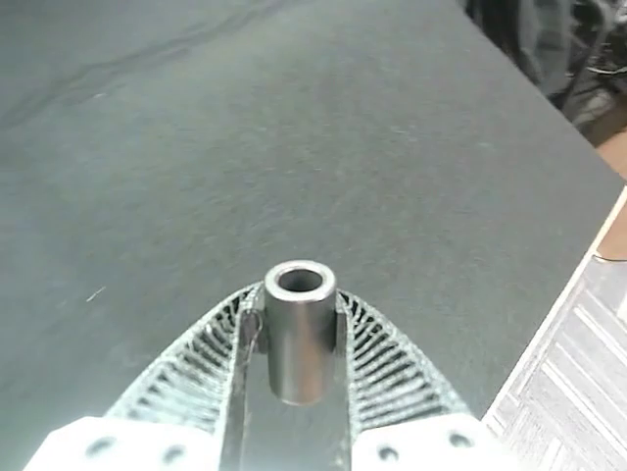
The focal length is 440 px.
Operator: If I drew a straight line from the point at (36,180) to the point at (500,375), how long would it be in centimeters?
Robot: roughly 28.9 cm
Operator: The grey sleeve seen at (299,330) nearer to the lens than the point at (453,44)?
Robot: yes
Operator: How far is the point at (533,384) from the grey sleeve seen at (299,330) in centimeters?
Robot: roughly 115.0 cm
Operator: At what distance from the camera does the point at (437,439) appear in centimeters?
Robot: roughly 7.7 cm
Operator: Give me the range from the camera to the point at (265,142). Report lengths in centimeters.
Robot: roughly 29.1 cm
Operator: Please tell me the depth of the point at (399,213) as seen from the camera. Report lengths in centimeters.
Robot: roughly 30.4 cm
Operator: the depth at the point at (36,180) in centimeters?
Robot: roughly 23.3 cm
